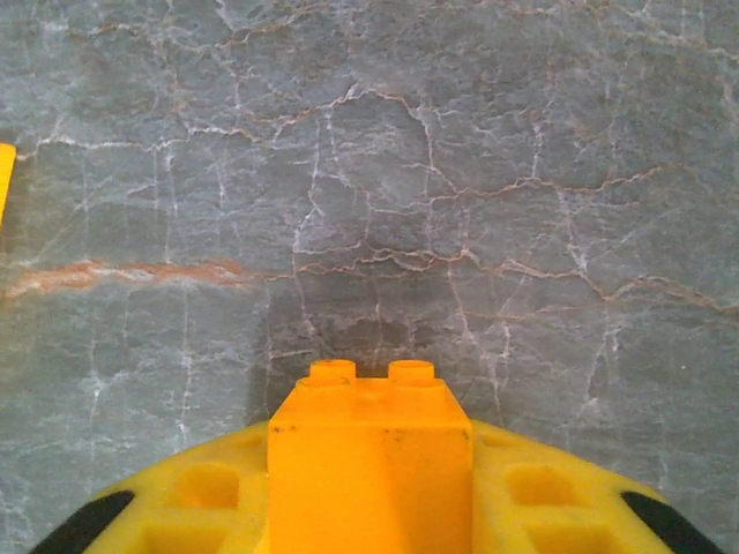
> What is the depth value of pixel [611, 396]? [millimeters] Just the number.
99
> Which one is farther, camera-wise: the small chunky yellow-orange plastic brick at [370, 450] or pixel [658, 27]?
pixel [658, 27]
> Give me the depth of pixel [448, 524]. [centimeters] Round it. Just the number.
6
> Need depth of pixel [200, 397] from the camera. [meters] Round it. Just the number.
0.10
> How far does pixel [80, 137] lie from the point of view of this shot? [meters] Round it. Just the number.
0.10
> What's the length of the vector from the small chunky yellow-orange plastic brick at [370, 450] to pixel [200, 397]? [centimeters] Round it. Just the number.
5
